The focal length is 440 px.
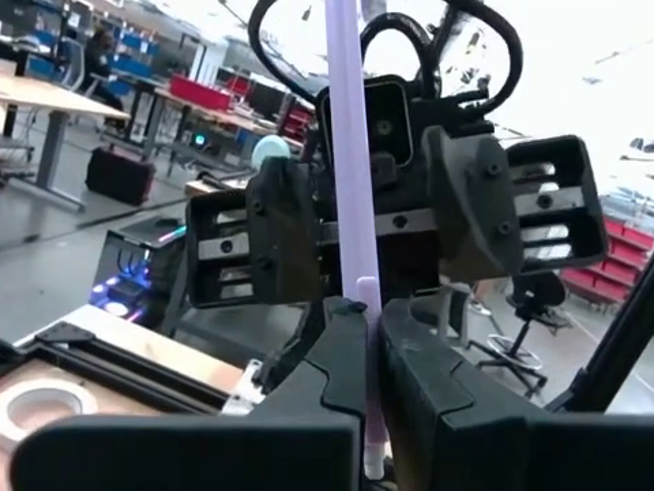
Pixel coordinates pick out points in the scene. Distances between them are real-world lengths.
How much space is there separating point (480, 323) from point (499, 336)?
0.242m

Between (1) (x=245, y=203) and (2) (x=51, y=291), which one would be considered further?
(2) (x=51, y=291)

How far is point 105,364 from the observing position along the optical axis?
664 millimetres

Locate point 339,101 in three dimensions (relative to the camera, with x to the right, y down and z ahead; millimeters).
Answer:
(3, -36, 111)

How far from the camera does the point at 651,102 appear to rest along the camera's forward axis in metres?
4.192

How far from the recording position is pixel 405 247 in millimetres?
196

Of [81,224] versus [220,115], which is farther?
[220,115]

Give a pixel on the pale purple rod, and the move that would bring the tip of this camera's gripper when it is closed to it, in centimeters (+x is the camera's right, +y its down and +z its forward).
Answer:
(345,150), offset (-0.7, -4.3, 0.0)

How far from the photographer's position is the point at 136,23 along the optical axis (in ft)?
15.139

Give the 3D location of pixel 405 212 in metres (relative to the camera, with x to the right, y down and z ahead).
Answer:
(0.035, -0.015, 0.199)

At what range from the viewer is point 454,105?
0.220m

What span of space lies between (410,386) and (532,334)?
4.529 m

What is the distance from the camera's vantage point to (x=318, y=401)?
0.200ft

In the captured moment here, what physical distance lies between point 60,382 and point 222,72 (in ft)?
16.050

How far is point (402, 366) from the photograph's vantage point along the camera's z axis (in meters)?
0.075

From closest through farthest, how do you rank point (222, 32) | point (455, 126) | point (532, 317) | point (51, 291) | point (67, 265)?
point (455, 126) < point (51, 291) < point (67, 265) < point (532, 317) < point (222, 32)

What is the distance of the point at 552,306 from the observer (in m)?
3.184

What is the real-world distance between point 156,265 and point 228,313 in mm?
601
